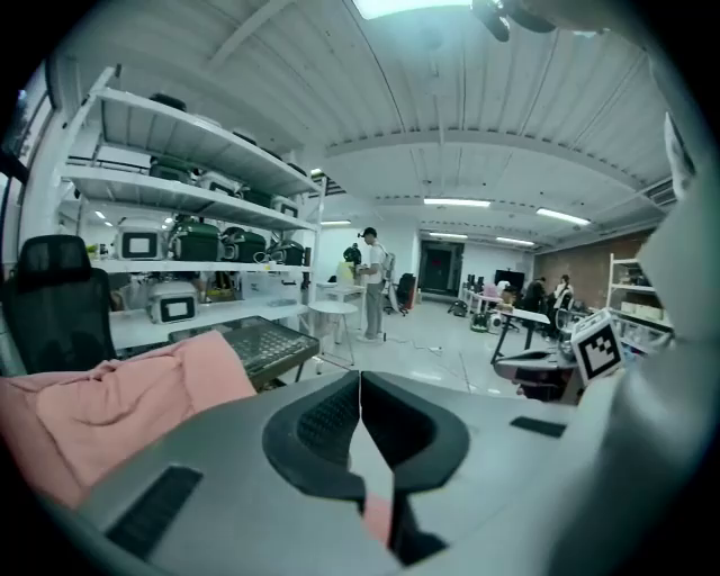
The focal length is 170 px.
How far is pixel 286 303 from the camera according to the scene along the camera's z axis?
1690 mm

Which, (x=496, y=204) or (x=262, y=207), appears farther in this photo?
(x=496, y=204)

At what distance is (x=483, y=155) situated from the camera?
178.1 cm

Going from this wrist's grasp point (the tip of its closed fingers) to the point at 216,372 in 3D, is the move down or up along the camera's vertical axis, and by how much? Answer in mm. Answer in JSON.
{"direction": "down", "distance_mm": 147}

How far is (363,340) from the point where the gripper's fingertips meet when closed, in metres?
2.58

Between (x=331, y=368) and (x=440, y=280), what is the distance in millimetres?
4699

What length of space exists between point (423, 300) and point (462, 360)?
3942mm

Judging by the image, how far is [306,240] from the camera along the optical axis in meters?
6.58

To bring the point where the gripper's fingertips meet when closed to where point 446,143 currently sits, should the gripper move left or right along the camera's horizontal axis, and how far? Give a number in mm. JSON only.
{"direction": "right", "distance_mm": 1051}

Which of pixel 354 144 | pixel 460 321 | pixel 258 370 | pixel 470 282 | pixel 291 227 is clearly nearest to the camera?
pixel 258 370

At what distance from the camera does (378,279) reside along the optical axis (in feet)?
8.06

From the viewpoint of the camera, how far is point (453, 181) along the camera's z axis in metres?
2.71

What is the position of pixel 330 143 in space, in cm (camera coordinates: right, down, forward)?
(-44.1, -224.0, 212.5)

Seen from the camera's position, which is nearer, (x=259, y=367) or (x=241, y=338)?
(x=259, y=367)

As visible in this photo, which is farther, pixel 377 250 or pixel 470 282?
pixel 470 282

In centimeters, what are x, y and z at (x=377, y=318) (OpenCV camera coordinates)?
(28.4, 46.1, 258.1)

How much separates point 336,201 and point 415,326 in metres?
4.25

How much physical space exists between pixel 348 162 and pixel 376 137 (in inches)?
34.20

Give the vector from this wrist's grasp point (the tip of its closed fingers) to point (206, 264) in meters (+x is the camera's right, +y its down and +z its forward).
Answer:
(-0.927, -0.199, 0.710)

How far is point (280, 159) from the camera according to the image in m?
1.36

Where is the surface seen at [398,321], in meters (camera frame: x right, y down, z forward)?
(0.910, 0.736, 3.793)

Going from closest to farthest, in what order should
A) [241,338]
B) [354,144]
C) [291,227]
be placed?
[241,338] < [291,227] < [354,144]

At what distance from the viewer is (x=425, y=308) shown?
547.4 cm

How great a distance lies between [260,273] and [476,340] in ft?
11.93

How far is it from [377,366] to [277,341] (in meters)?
1.37

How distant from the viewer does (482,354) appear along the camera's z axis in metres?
2.22

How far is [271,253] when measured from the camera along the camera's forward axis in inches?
58.96
